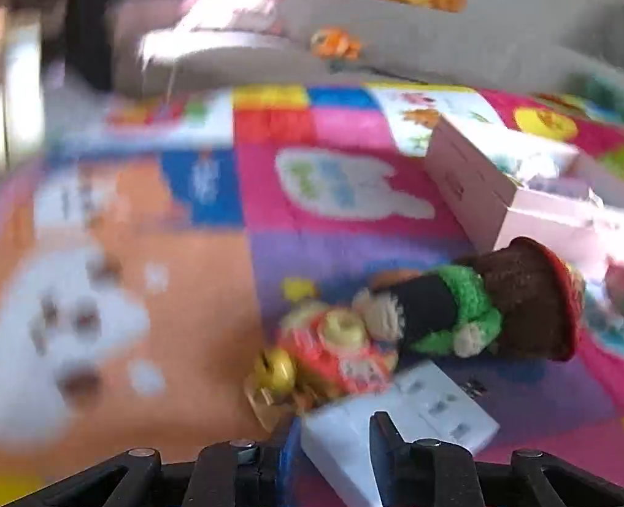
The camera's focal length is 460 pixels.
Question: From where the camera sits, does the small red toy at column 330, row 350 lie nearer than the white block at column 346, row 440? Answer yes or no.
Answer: no

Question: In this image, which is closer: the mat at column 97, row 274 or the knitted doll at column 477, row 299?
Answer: the knitted doll

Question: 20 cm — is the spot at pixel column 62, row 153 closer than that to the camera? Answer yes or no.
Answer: no

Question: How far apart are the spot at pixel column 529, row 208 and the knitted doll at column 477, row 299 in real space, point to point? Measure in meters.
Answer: 0.120 m

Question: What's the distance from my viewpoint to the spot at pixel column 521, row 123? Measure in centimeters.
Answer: 62.2 cm

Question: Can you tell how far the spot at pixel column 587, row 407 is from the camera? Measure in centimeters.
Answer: 21.1 cm

